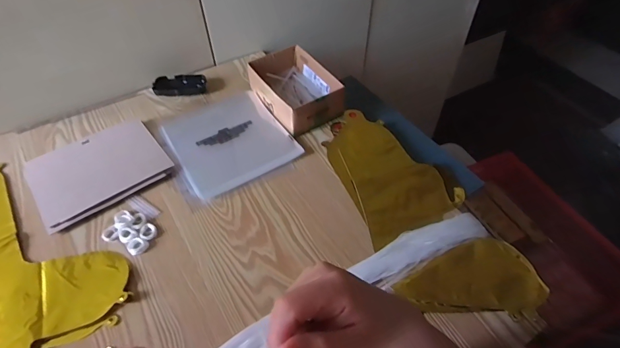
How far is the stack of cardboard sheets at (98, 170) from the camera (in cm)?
65.2
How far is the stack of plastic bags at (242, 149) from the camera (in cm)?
70.7
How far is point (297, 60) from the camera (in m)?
0.718
